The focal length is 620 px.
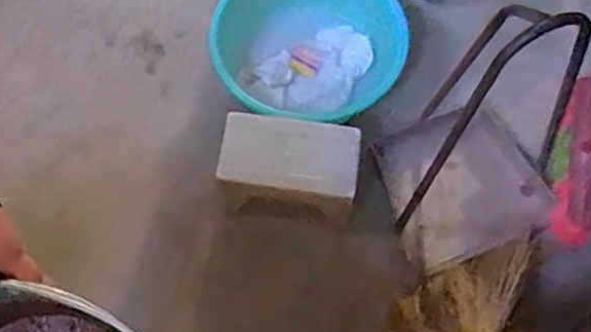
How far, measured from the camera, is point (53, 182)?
1195 millimetres

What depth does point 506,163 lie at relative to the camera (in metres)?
1.217

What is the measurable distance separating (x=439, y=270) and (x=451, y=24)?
0.544 m

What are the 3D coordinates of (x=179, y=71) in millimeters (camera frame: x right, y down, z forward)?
(-236, -191, 1242)

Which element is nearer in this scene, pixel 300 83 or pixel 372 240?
pixel 372 240

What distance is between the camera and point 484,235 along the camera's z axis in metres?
1.165

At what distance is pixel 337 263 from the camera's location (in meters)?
1.106

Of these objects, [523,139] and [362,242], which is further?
[523,139]

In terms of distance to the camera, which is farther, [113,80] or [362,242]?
[113,80]

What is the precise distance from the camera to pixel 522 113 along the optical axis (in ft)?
4.006

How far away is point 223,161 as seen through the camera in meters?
1.050

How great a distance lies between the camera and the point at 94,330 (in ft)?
2.252

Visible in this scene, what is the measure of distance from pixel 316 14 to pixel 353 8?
7.3cm

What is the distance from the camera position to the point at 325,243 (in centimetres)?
111.2

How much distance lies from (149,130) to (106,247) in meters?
0.241

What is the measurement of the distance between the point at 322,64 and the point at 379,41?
0.116m

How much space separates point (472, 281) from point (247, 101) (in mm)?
484

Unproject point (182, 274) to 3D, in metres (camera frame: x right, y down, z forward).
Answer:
(-0.210, 0.201, 1.147)

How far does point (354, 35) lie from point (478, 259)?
474 millimetres

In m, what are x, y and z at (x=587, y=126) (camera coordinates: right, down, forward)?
(0.506, -0.069, 1.147)

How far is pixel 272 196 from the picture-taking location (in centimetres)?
113.6
